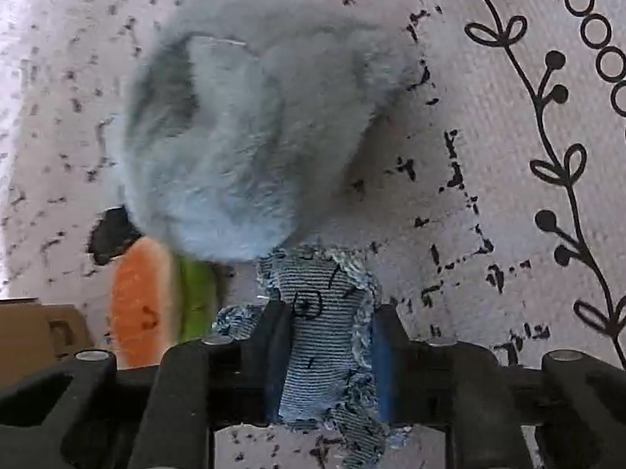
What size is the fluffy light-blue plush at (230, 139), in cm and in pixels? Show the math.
Physical size: about 8.6 cm
Endpoints: (166, 244), (316, 2)
Size in pixels = sqrt((316 - 166)^2 + (244 - 2)^2) = 285 px
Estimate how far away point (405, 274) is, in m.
0.180
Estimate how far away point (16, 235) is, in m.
0.354
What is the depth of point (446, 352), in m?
0.095
